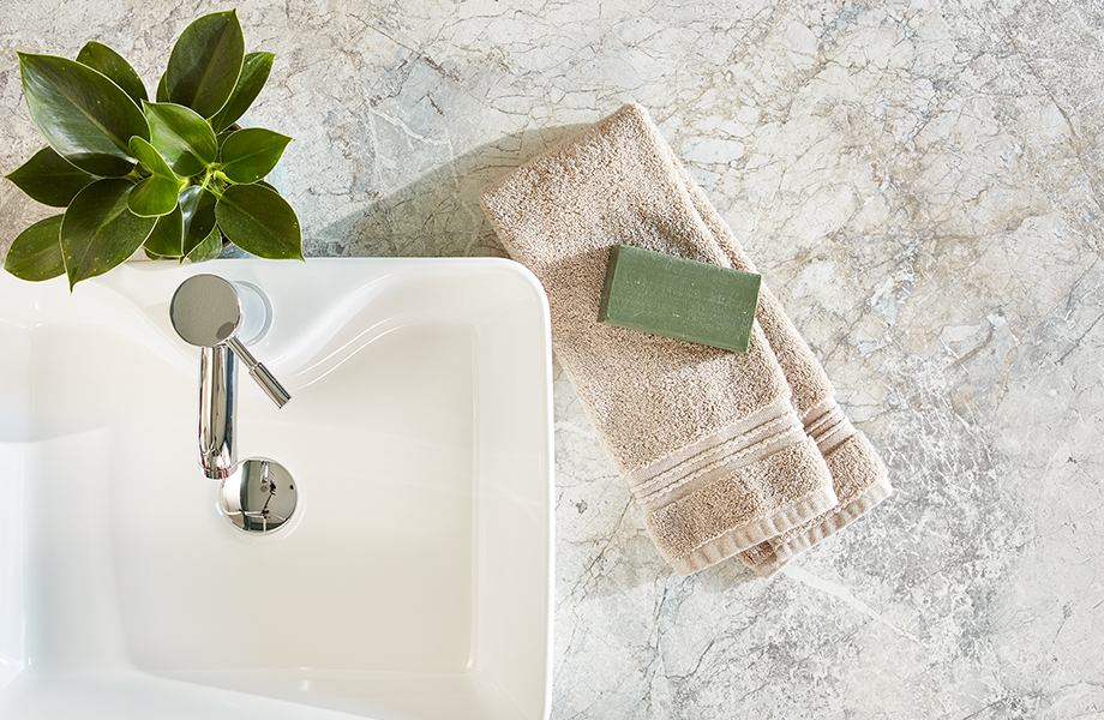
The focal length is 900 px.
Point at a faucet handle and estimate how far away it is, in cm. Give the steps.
Pixel: (222, 324)
Opposite edges: (183, 282), (291, 397)
Span in the image = √((291 - 183)² + (397 - 282)²) = 158 px
Real span ≈ 8.8 cm
Depth = focal length × real span / span in the image = 900 × 8.8 / 158 = 50.1 cm
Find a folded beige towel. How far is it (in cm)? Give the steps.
Pixel: (652, 383)
Opposite edges: (558, 149), (760, 545)
Span in the image = √((760 - 558)² + (545 - 149)²) = 445 px
Real span ≈ 32.1 cm
Depth = focal length × real span / span in the image = 900 × 32.1 / 445 = 64.9 cm
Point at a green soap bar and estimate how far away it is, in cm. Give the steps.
Pixel: (679, 298)
Opposite edges: (606, 281), (754, 315)
Span in the image = √((754 - 606)² + (315 - 281)²) = 152 px
Real span ≈ 10.7 cm
Depth = focal length × real span / span in the image = 900 × 10.7 / 152 = 63.4 cm
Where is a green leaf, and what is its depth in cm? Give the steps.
Pixel: (82, 114)
Opposite edges: (19, 53), (133, 165)
Span in the image = √((133 - 19)² + (165 - 53)²) = 160 px
Real span ≈ 8.3 cm
Depth = focal length × real span / span in the image = 900 × 8.3 / 160 = 46.7 cm
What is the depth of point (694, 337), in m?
0.638
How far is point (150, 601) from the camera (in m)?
0.595
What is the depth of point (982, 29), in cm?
71.2
